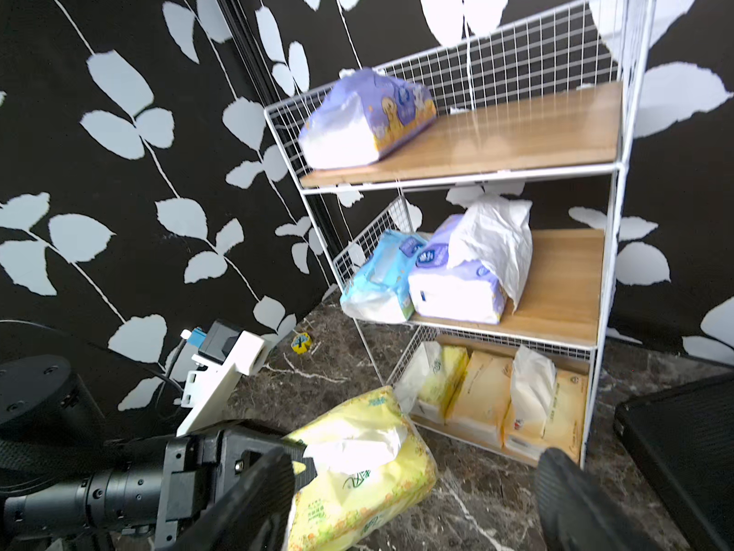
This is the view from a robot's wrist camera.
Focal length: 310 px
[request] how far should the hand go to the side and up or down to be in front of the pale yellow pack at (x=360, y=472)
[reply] 4.0 cm left and 14.5 cm down
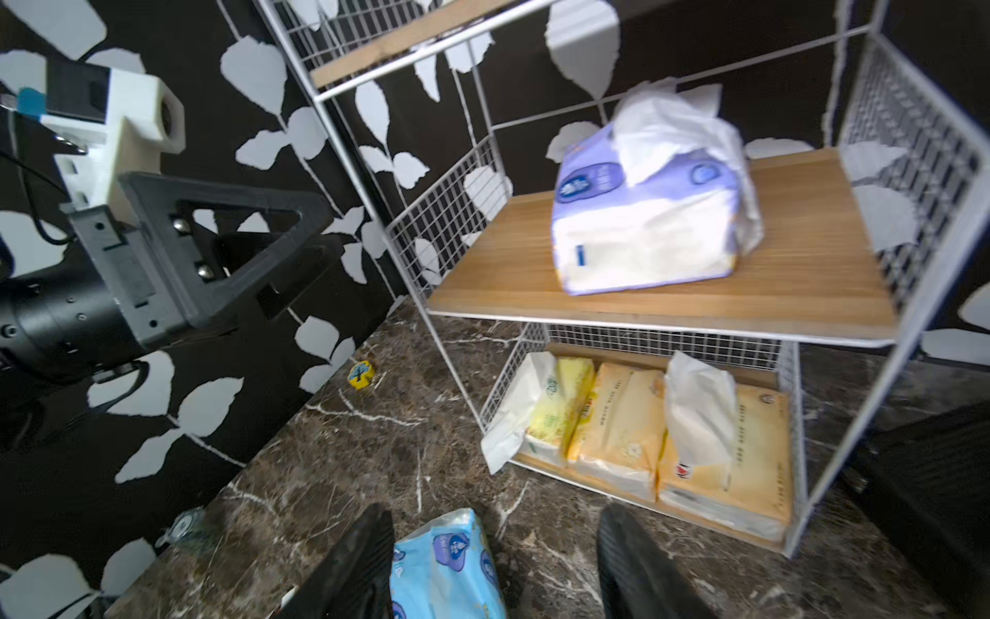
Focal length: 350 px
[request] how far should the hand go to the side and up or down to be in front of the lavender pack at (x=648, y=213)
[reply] 8.4 cm right and 5.1 cm up
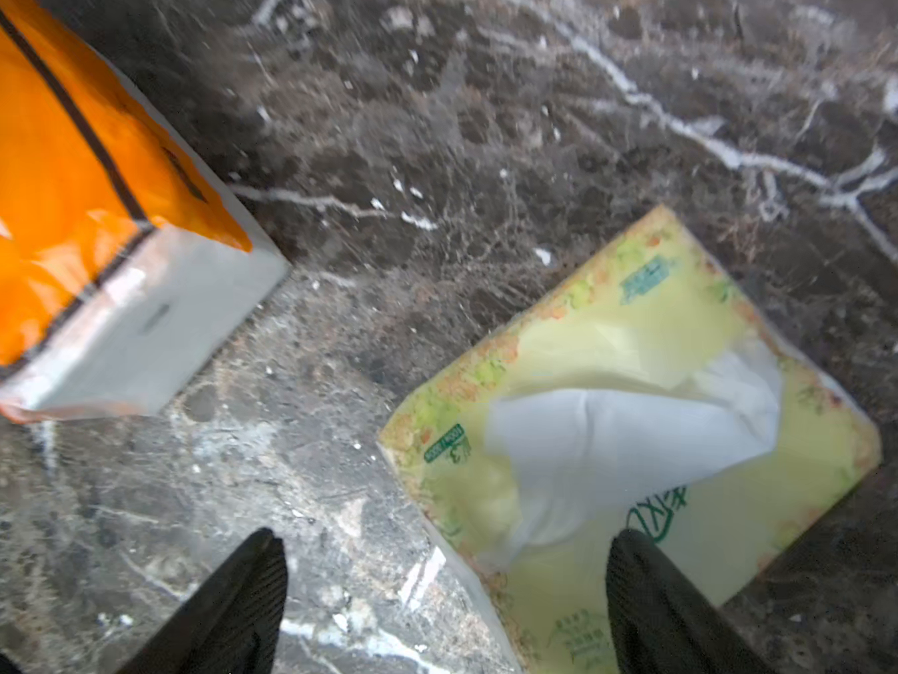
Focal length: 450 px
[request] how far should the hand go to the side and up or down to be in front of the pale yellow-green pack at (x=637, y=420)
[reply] 5.3 cm right and 0.3 cm up
